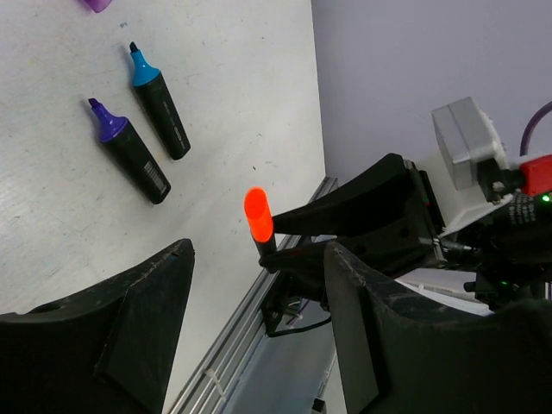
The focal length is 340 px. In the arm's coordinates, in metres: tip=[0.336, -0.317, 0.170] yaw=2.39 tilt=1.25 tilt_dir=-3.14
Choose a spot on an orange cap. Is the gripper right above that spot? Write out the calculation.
Orange cap: at (255, 203)
Going straight down, the gripper lands at: (43, 218)
Error right in the picture ~ 0.073 m
Error up in the picture ~ 0.007 m
Picture right, in the arm's axes = (cos(yaw), sin(yaw)) = (cos(2.39), sin(2.39)) = (-0.731, 0.683)
Picture up, in the arm's axes = (-sin(yaw), cos(yaw)) = (-0.683, -0.731)
Move = error right * picture right + error up * picture up = 0.073 * (-0.731, 0.683) + 0.007 * (-0.683, -0.731) = (-0.058, 0.045) m
Goal = tip + move = (0.336, -0.317) + (-0.058, 0.045) = (0.278, -0.272) m
Length of the move = sqrt((-0.058)**2 + 0.045**2) = 0.073 m
Lined up (within 0.02 m)? 0.073 >= 0.02, so no
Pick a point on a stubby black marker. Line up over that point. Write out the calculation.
Stubby black marker: at (150, 86)
Going straight down, the gripper lands at: (43, 218)
Error right in the picture ~ 0.079 m
Error up in the picture ~ 0.091 m
Picture right, in the arm's axes = (cos(yaw), sin(yaw)) = (cos(2.39), sin(2.39)) = (-0.731, 0.683)
Picture up, in the arm's axes = (-sin(yaw), cos(yaw)) = (-0.683, -0.731)
Move = error right * picture right + error up * picture up = 0.079 * (-0.731, 0.683) + 0.091 * (-0.683, -0.731) = (-0.120, -0.013) m
Goal = tip + move = (0.336, -0.317) + (-0.120, -0.013) = (0.216, -0.330) m
Length of the move = sqrt((-0.120)**2 + (-0.013)**2) = 0.121 m
Already lined up (within 0.02 m)? 0.121 >= 0.02, so no
